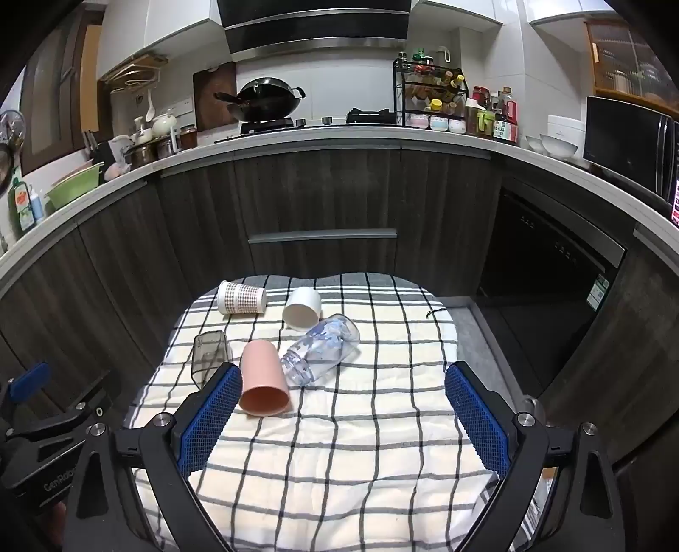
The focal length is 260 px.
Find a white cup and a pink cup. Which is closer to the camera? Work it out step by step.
White cup: pixel (302, 307), depth ≈ 46.0 cm
Pink cup: pixel (265, 395), depth ≈ 36.2 cm
Comparison: 36.2 < 46.0
Closer: pink cup
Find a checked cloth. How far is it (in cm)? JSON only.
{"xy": [371, 460], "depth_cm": 28.9}
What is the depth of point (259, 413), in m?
0.343
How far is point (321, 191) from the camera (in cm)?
89.0
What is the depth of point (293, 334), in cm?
47.9
